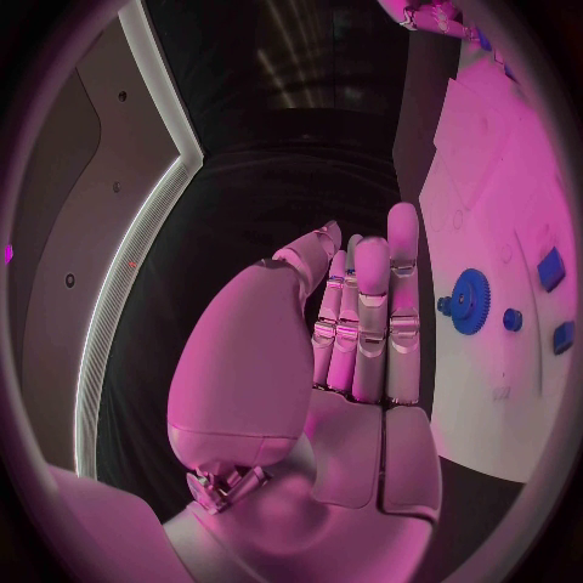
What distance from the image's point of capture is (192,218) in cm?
101.1

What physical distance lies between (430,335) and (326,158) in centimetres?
108.7

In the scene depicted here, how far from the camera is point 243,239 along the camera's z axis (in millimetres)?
849

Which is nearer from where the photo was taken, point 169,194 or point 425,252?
point 425,252

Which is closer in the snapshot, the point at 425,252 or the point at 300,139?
the point at 425,252

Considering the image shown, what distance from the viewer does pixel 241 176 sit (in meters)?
1.05

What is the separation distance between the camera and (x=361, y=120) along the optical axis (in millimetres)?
814

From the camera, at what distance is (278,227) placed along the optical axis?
83.5 cm

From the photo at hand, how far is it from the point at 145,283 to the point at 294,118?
1.42 m

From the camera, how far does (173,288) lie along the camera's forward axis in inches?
32.88

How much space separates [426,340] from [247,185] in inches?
45.24

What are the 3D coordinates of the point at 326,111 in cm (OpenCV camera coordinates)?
(21.9, -97.7, 84.0)

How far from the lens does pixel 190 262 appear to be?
0.87 m

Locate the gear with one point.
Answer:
[470,300]

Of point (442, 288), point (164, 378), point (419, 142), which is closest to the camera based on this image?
point (442, 288)

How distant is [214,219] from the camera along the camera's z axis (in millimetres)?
952

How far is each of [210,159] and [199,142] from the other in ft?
0.57

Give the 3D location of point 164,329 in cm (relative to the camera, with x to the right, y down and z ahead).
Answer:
(-72.4, 16.3, 75.8)
